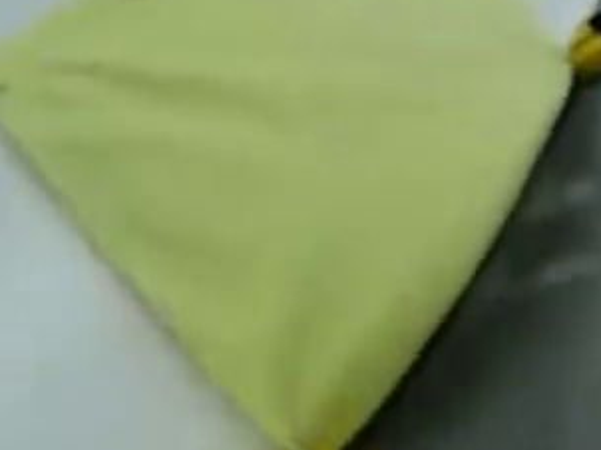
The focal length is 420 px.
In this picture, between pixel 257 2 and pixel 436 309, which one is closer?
pixel 436 309

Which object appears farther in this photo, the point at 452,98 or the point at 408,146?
the point at 452,98

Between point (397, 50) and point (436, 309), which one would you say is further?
point (397, 50)

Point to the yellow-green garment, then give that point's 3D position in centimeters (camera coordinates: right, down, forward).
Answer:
(285, 154), at (-0.5, -2.6, 15.5)

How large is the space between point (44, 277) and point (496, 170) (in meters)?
0.200

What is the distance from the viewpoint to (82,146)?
13.2 cm

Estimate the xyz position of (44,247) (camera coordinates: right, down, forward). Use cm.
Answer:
(-8.2, 0.5, 11.8)

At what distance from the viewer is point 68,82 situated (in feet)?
0.458

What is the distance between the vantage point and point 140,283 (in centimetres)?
12.3

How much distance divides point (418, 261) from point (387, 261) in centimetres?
1.5

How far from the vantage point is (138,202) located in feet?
0.430

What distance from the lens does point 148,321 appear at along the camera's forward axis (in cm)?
12.0

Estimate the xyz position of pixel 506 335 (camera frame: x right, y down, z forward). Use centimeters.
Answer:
(8.8, 4.5, 16.1)

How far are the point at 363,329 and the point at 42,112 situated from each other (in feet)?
0.455

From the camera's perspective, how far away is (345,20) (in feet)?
0.676

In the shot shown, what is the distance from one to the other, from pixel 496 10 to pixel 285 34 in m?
0.215

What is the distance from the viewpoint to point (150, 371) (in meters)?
0.114

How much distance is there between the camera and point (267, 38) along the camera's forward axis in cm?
18.0
